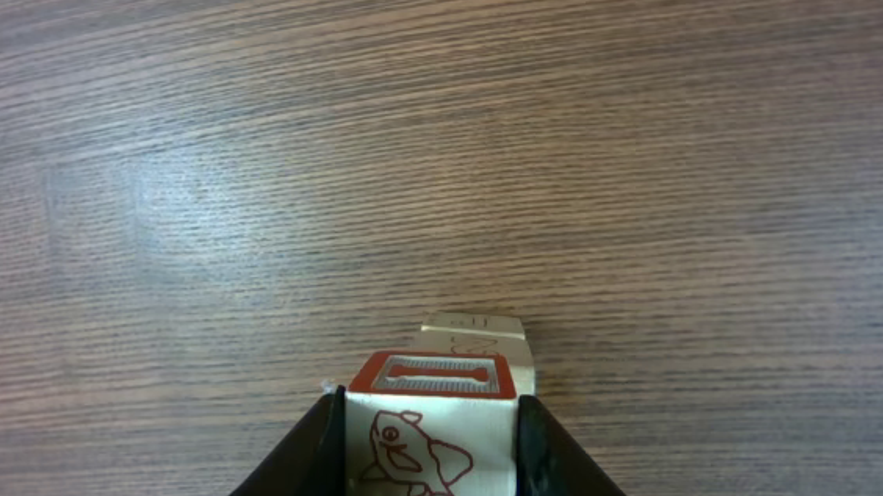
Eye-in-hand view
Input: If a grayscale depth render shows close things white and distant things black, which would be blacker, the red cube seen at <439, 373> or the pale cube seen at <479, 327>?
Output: the pale cube
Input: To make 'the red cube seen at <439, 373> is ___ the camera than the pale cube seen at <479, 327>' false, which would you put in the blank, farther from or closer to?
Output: farther from
